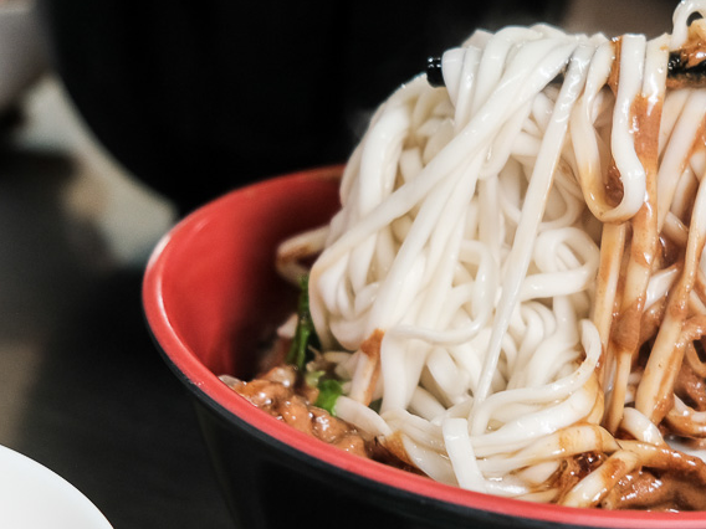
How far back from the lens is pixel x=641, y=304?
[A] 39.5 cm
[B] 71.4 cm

[A]

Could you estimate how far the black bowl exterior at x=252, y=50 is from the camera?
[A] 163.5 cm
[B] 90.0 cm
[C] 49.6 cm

[C]

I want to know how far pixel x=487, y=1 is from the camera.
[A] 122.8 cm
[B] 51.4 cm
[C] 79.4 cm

[B]

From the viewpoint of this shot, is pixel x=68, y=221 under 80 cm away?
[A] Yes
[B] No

[A]

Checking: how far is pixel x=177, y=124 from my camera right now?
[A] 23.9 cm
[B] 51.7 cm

[B]

